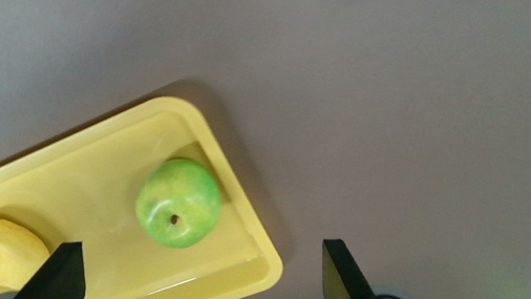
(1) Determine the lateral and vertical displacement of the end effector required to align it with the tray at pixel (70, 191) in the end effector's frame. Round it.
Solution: 6 in left, 3 in down.
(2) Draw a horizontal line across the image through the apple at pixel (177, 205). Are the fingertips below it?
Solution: Yes.
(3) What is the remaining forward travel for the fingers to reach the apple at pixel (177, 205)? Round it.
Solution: Approximately 8 in.
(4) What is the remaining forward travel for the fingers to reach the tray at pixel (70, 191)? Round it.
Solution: Approximately 11 in.
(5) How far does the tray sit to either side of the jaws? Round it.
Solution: 6 in left.
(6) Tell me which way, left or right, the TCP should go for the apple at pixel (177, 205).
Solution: Left.
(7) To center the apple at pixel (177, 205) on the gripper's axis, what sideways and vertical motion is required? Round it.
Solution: 1 in left, 2 in down.
